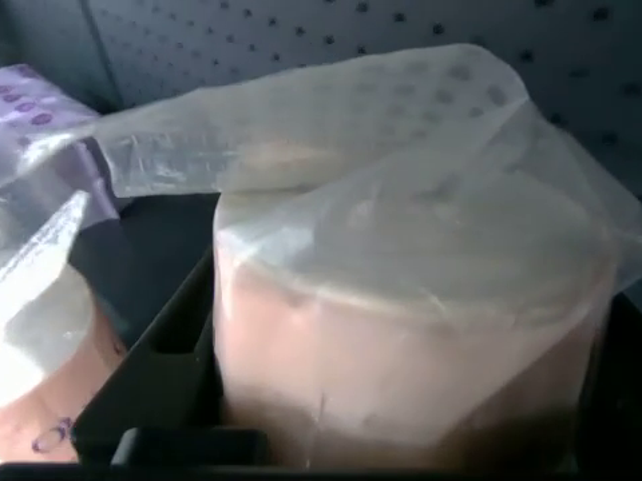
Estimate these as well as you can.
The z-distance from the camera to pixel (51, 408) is 0.189 m.
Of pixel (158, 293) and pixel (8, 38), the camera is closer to pixel (158, 293).
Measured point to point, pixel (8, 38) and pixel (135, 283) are 0.514 m apart.
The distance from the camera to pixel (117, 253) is 0.478 m.
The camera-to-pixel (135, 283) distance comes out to 0.447 m.
